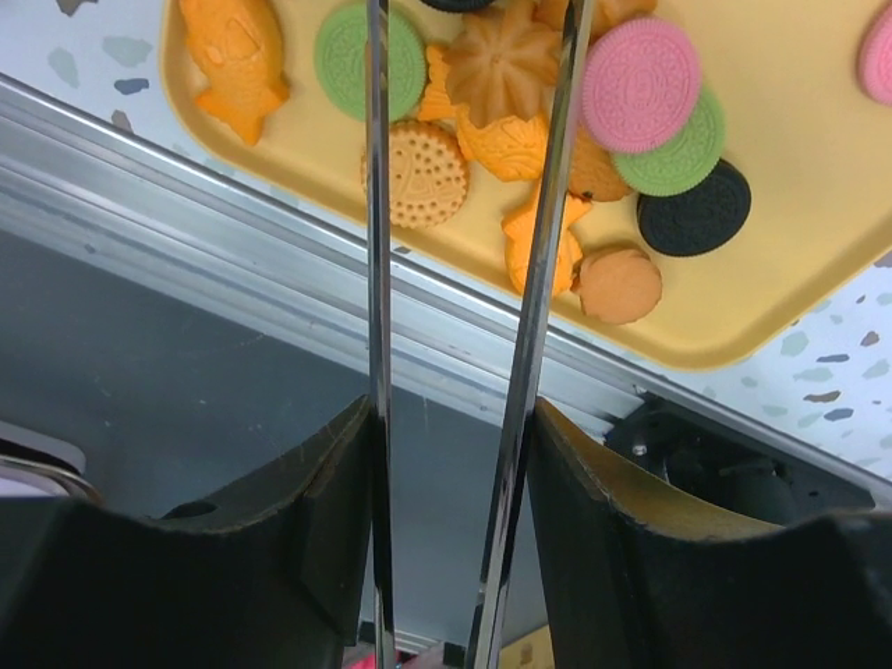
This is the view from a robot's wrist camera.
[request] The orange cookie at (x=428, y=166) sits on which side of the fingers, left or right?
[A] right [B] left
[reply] [B] left
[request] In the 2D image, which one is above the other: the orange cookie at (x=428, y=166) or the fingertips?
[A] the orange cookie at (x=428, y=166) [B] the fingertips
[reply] [A] the orange cookie at (x=428, y=166)
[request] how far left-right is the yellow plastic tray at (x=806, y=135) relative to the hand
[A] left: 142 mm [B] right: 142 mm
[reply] [B] right: 142 mm
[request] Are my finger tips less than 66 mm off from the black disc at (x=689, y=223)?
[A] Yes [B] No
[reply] [B] No
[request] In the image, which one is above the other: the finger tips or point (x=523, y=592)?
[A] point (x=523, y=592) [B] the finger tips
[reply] [B] the finger tips
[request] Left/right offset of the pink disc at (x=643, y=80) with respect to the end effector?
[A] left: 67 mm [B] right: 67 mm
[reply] [B] right: 67 mm
